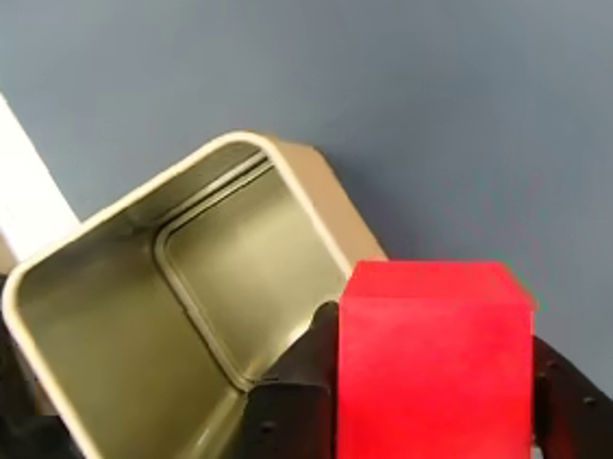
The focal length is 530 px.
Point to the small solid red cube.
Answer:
[438,377]

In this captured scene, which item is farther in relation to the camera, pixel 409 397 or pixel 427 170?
pixel 427 170

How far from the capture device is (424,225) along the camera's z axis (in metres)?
0.202

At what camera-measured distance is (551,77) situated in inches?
7.12

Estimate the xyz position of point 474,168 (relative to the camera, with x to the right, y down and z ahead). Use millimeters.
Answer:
(64, -22, 194)

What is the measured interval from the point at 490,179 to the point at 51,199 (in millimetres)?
162

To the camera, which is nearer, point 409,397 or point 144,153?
point 409,397

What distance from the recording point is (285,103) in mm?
198

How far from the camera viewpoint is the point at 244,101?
0.200 m

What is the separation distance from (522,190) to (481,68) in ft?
0.161

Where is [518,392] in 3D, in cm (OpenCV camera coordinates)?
(3.9, 3.0, 10.0)

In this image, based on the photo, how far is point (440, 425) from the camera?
0.104m

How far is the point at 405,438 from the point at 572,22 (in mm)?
154

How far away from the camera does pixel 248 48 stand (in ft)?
0.643

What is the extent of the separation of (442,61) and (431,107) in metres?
0.018

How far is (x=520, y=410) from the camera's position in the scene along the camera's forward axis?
10.0cm

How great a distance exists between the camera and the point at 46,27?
20.2 cm
